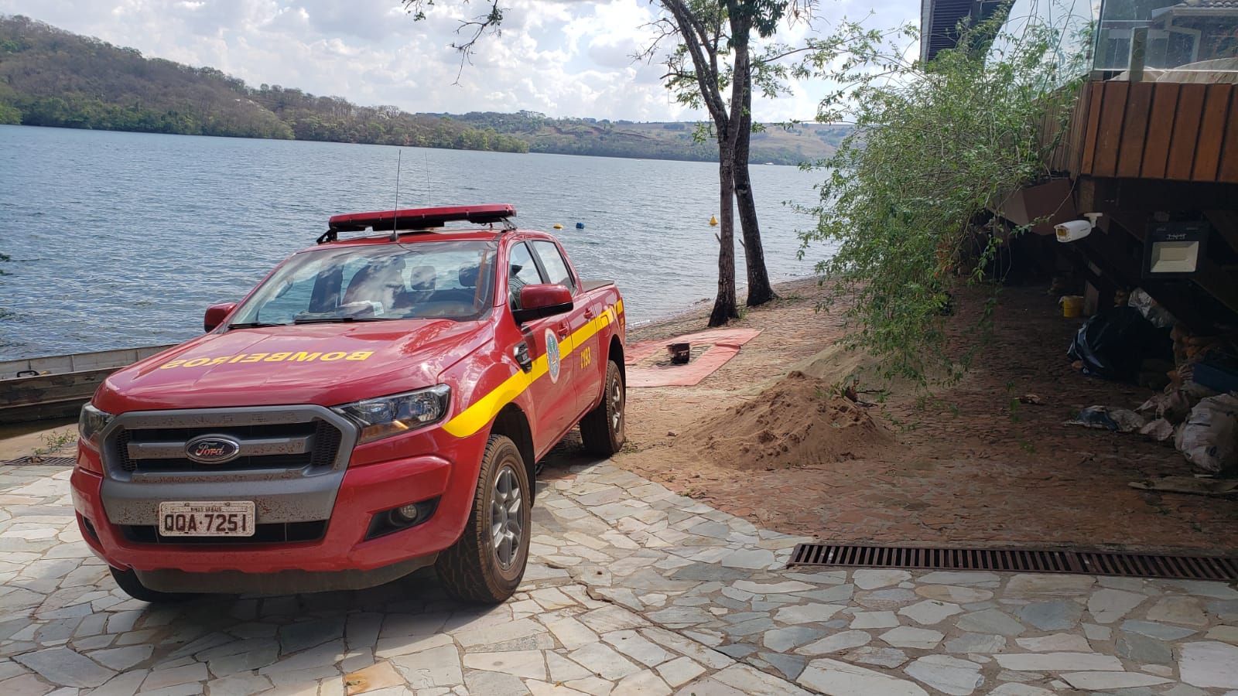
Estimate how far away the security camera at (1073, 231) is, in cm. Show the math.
Opposite edges: (1055, 235), (1093, 224)
True span: about 27.8 cm
Span in the image = sqrt((1093 - 1055)^2 + (235 - 224)^2) = 40 px
Focal length: about 890 px
Depth = focal length * true span / span in the image = 890 * 27.8 / 40 = 618.5 cm
